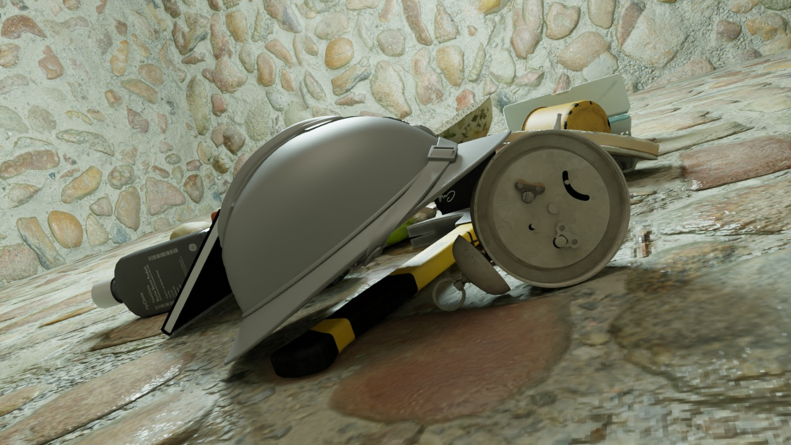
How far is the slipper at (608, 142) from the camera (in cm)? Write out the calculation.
Edges: (521, 131), (653, 159)
Actual size parallel to the image plane ≈ 17.9 cm
Size in the image = √((653 - 521)² + (159 - 131)²) = 135 px
Focal length ≈ 570 px
Distance from the camera = focal length × actual size / size in the image = 570 × 17.9 / 135 = 75.6 cm
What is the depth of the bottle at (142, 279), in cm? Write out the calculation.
Edges: (94, 303), (207, 230)
Actual size parallel to the image plane ≈ 16.8 cm
Size in the image = √((207 - 94)² + (303 - 230)²) = 135 px
Distance from the camera = focal length × actual size / size in the image = 570 × 16.8 / 135 = 70.9 cm
